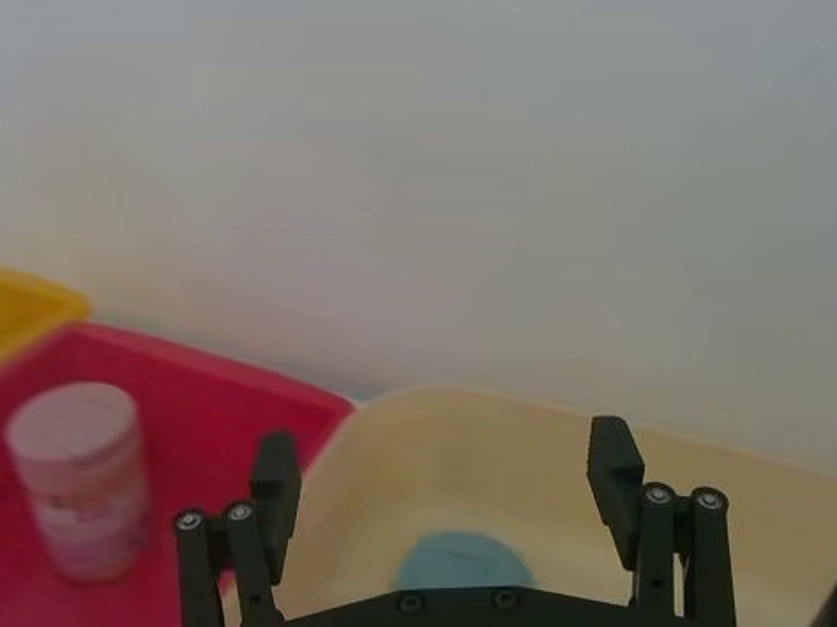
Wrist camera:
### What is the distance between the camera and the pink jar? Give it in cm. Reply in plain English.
It's 28.0 cm away.

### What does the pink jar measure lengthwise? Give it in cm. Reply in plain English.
around 8.8 cm

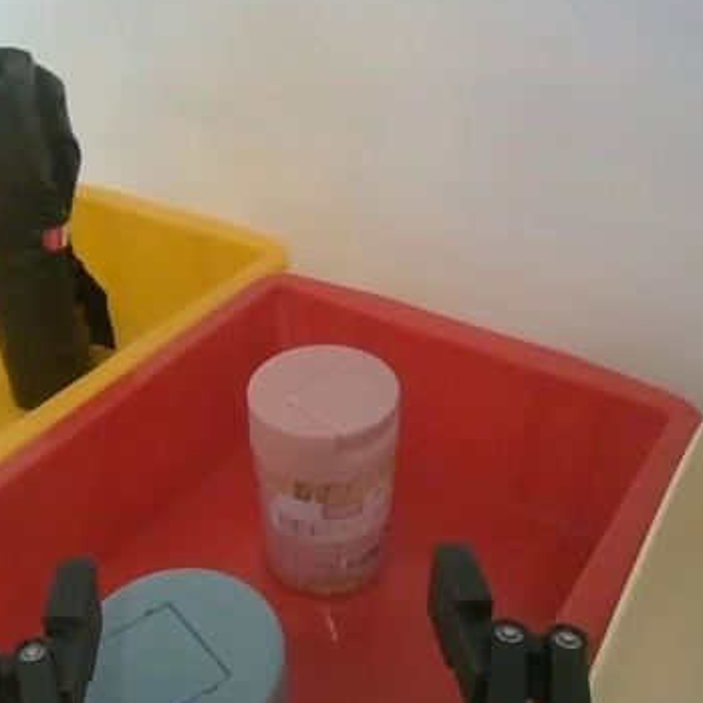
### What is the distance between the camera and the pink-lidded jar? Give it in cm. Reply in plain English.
It's 25.1 cm away.

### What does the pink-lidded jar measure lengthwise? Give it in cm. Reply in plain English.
around 8.8 cm

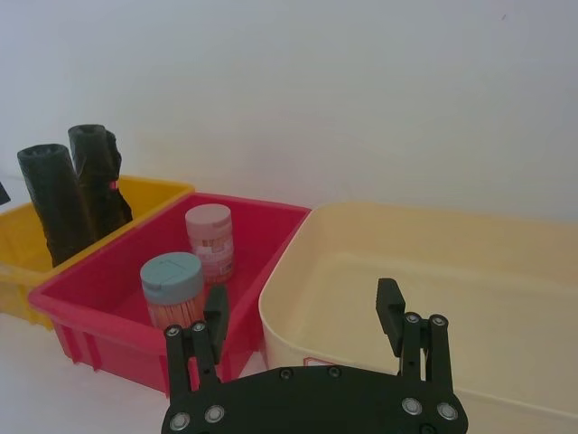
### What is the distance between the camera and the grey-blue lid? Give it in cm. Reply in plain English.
It's 28.3 cm away.

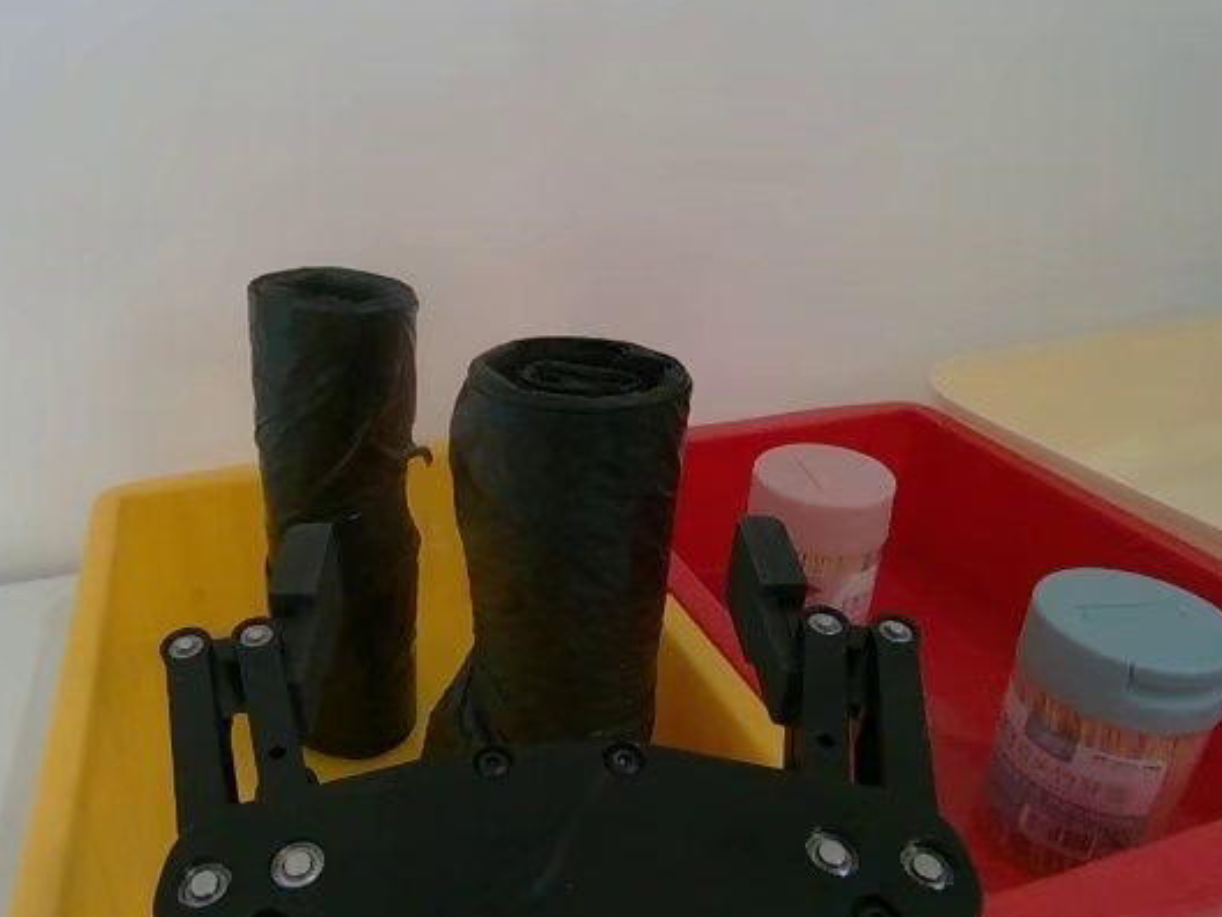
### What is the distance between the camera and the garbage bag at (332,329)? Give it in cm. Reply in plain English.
It's 26.0 cm away.

